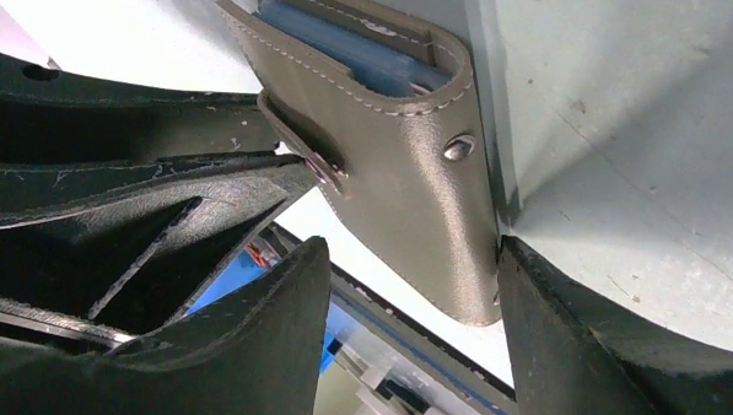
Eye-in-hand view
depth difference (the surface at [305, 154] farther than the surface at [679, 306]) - 3.6 cm
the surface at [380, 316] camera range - 40.4 cm
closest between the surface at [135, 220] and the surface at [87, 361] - The surface at [87, 361]
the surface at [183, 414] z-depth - 5.9 cm
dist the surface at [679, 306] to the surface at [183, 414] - 10.8 cm
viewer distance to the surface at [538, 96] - 9.4 cm
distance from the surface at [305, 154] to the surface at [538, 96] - 7.6 cm
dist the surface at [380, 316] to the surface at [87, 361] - 36.6 cm
